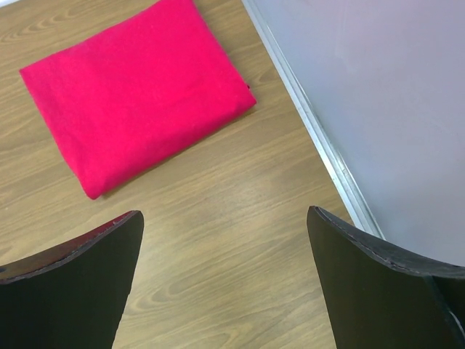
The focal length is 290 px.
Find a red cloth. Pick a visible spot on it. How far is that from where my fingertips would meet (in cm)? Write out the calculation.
Where the fingertips would meet: pixel (223, 213), depth ≈ 14.9 cm
Red cloth: pixel (128, 97), depth ≈ 37.9 cm
Forward = object depth - fingertip depth = 37.9 - 14.9 = 23.0 cm
Right of the fingertips ≈ -13.5 cm
Down from the fingertips ≈ -12.4 cm
Distance = √(forward² + right² + down²) = √(23.0² + (-13.5)² + (-12.4)²) = 29.4 cm
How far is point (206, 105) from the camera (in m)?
0.373
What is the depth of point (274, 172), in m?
0.382
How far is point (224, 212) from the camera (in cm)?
37.3
